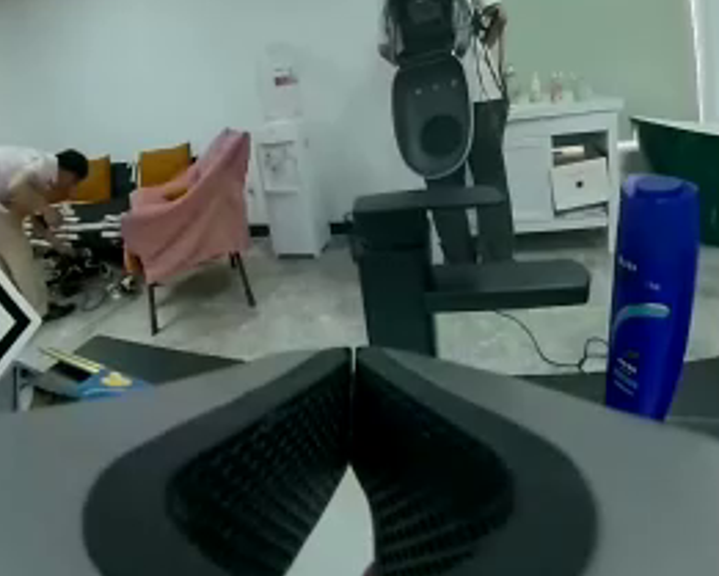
In this picture, how far from the camera is the surface at (216, 95)? Report lengths in cm. Don't use digits.
two hundred fifty-two centimetres

In this picture, how far from the camera is the surface at (695, 56)? Report lengths in cm. Don't use digits.
one hundred eighty-four centimetres

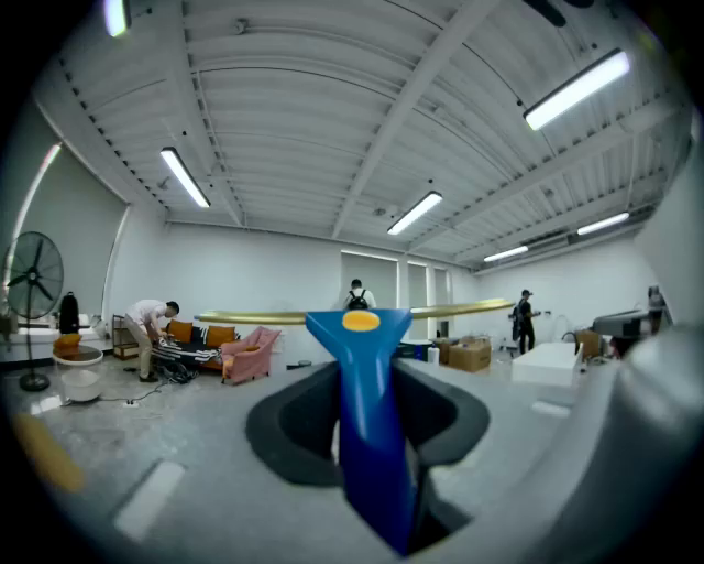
In this picture, how far from the camera is the surface at (437, 256)? Report lengths in cm. Don't use digits.
four hundred eighteen centimetres

In this picture, how far from the camera is the surface at (290, 187)? Report lengths in cm. Don't use digits.
two hundred four centimetres

